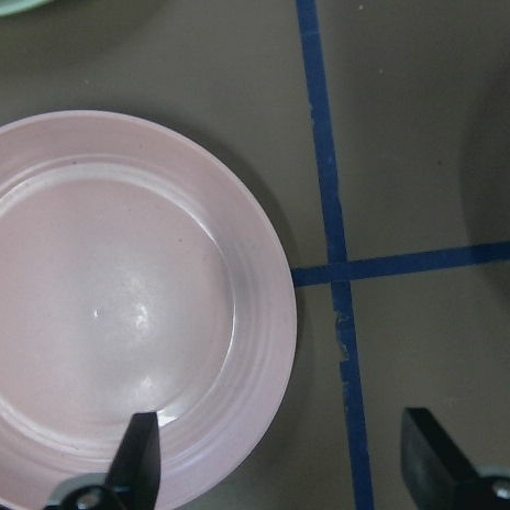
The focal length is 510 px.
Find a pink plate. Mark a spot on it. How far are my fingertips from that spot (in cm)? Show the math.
Where the fingertips would meet: at (278, 431), depth ≈ 16.0 cm
Pink plate: at (86, 273), depth ≈ 26.6 cm
Ahead = object depth - fingertip depth = 26.6 - 16.0 = 10.6 cm
Right of the fingertips ≈ -9.2 cm
Down from the fingertips ≈ -4.4 cm
Straight-line distance = √(ahead² + right² + down²) = √(10.6² + (-9.2)² + (-4.4)²) = 14.7 cm
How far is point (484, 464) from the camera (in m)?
0.269
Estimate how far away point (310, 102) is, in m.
0.259
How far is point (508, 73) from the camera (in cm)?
25.5
